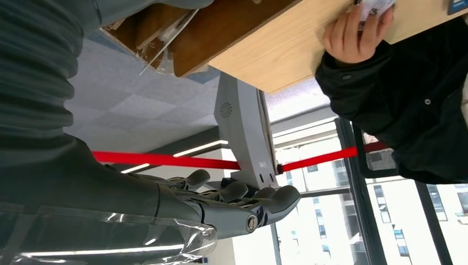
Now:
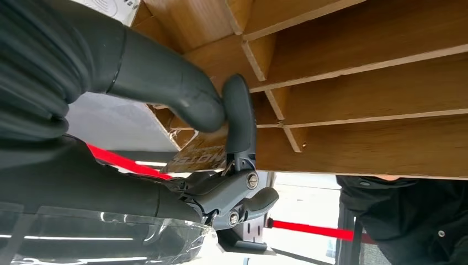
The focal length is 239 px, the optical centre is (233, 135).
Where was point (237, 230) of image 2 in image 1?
[251, 182]
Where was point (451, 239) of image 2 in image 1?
[437, 104]
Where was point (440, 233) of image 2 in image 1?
[426, 101]
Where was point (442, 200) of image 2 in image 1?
[421, 73]
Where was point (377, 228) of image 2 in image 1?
[372, 122]
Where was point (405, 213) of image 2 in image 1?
[392, 98]
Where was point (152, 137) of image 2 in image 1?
[142, 137]
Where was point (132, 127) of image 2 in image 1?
[119, 134]
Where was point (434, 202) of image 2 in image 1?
[414, 77]
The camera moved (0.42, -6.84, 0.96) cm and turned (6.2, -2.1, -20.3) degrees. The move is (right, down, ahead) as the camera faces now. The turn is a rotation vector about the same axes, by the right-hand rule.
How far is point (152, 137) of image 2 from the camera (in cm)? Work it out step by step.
Same point in image 1: (142, 137)
Lens distortion: small
With the camera's turn undone = (142, 137) rotated by (-6.2, 2.1, 20.3) degrees = (152, 132)
Parallax in y = 132 - 137 = -5 px, too small to triangulate
Estimated depth ≈ 326.7 cm
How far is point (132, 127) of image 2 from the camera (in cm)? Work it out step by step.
Same point in image 1: (119, 134)
Lens distortion: small
With the camera's turn undone = (119, 134) rotated by (-6.2, 2.1, 20.3) degrees = (133, 122)
Parallax in y = 122 - 127 = -5 px, too small to triangulate
Estimated depth ≈ 304.5 cm
